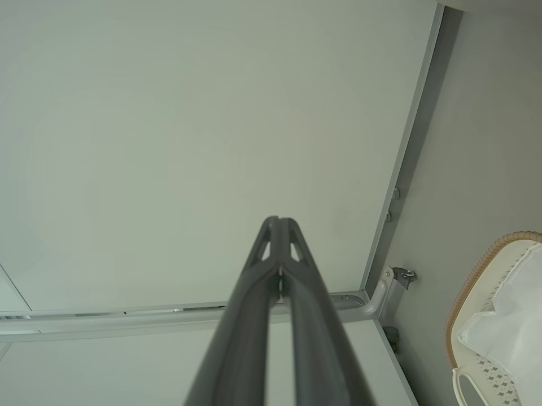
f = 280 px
pixel (182, 291) vs pixel (415, 328) nearer camera:
Pixel (415, 328).
depth order pixel (461, 147) vs pixel (467, 304) - farther:
Pixel (461, 147).
pixel (526, 257) camera range:
374 millimetres.
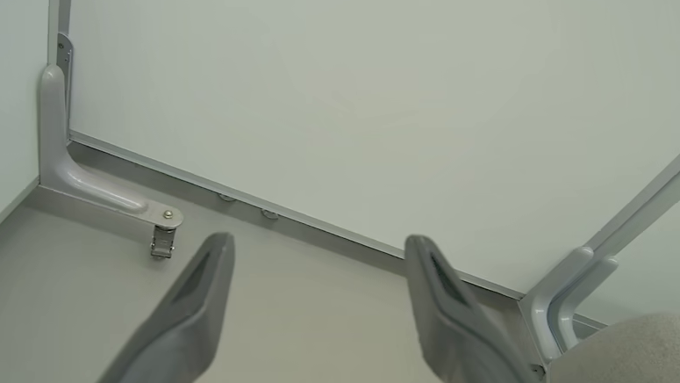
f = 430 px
pixel (69, 364) vs pixel (453, 84) nearer camera:
Pixel (69, 364).
depth order pixel (315, 184) vs pixel (512, 298) - farther:
Pixel (512, 298).
pixel (569, 155) camera range:
728 millimetres.
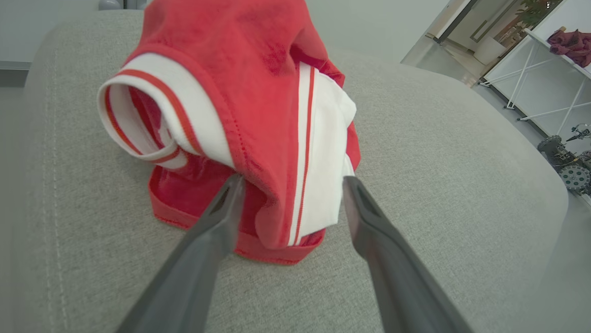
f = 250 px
pixel (133, 283) vs pixel (540, 169) nearer camera:
Pixel (133, 283).
depth order pixel (475, 78) vs pixel (12, 22) - farther:
Pixel (475, 78).
pixel (54, 8) camera range:
423 millimetres.
